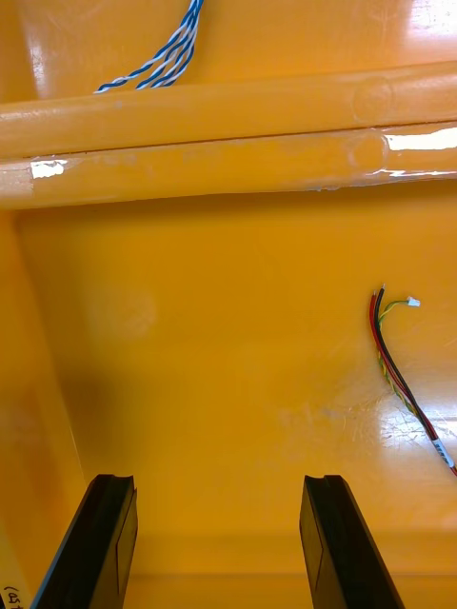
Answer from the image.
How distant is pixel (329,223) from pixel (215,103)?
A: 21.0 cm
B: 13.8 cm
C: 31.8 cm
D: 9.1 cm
D
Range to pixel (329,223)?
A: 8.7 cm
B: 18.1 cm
B
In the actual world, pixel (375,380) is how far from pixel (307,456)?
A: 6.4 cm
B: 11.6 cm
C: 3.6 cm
A
